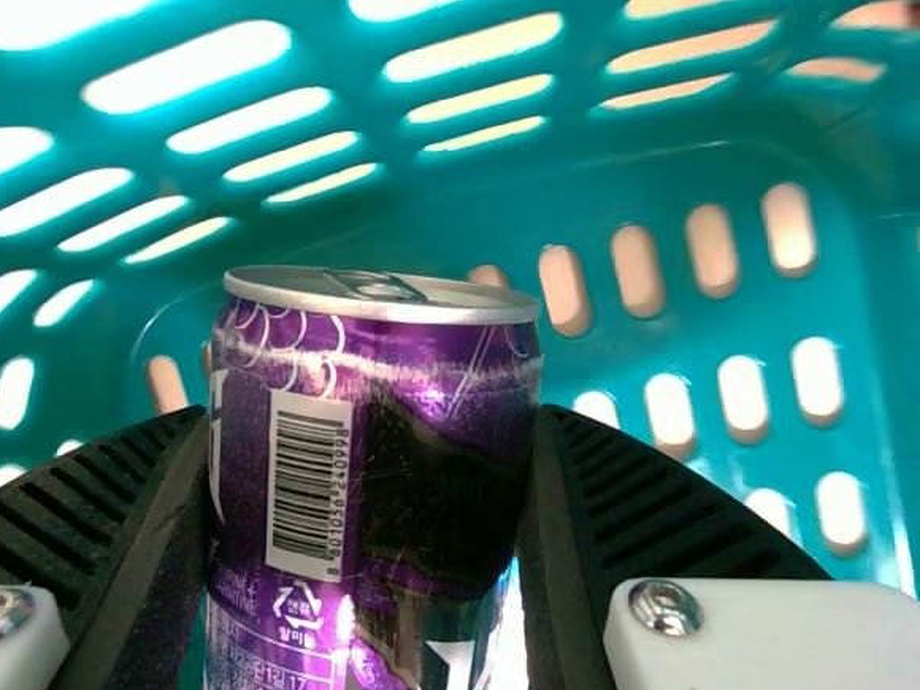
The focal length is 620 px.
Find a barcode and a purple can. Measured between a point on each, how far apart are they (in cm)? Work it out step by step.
Barcode: pixel (311, 430), depth ~ 8.8 cm
Purple can: pixel (375, 395), depth ~ 8.7 cm
Difference in the image plane ~ 1.0 cm
Depth difference = 8.8 - 8.7 = 0.1 cm
Distance = sqrt(difference in the image plane**2 + depth difference**2) = sqrt(1.0**2 + 0.1**2) = 1.0 cm
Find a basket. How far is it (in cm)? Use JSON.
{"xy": [682, 168], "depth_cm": 14.6}
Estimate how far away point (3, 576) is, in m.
0.07
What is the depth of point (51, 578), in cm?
7.6
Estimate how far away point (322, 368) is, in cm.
8.7
